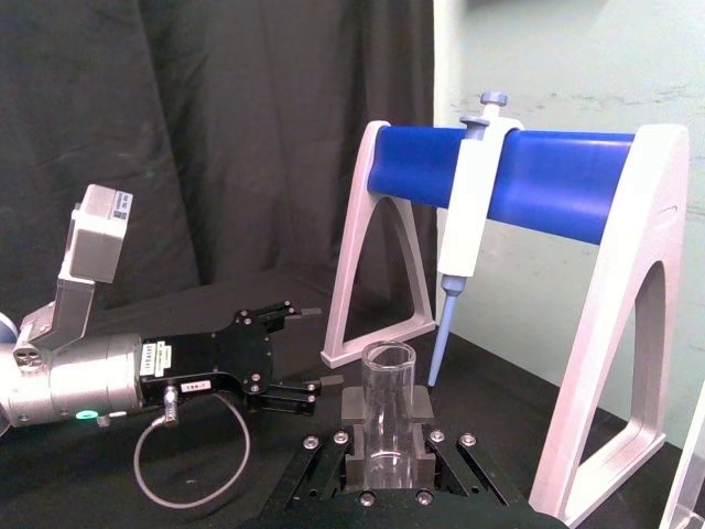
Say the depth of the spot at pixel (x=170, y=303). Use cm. 71.0
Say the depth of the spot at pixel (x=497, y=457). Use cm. 39.3
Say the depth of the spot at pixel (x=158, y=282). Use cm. 73.2
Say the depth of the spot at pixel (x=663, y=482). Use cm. 35.6
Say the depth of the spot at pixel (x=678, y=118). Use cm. 56.0
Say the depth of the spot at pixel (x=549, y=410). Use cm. 44.5
